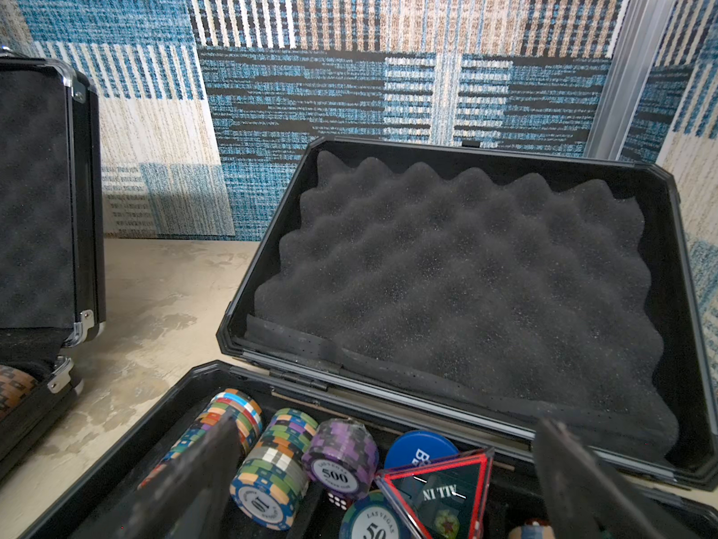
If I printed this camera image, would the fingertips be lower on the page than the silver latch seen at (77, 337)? Yes
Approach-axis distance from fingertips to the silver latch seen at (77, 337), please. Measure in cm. Approx. 12.8 cm
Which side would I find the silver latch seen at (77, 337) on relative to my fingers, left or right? Left
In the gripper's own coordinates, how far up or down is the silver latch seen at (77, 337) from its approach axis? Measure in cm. 6.8 cm down
